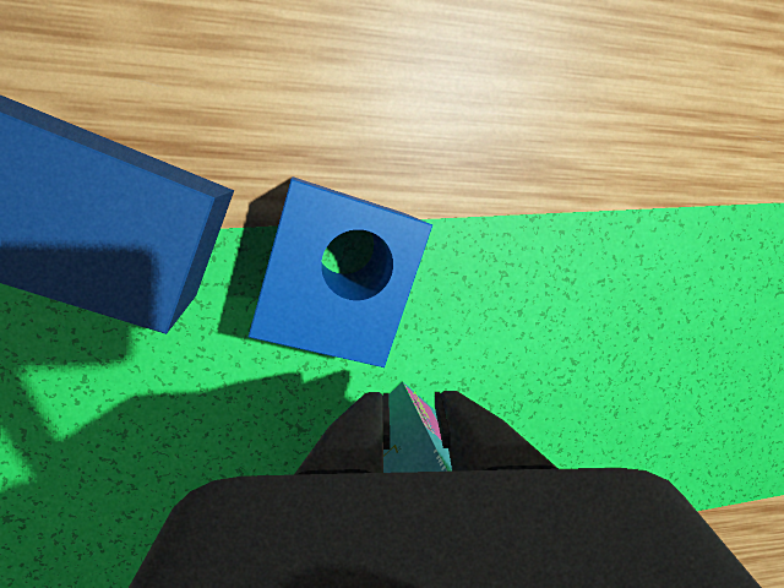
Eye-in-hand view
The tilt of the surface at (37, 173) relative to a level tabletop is 0°.
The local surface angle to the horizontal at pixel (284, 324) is 0°.
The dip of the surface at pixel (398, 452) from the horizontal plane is 90°.
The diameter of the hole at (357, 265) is 0.029 meters.
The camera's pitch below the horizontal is 71°.
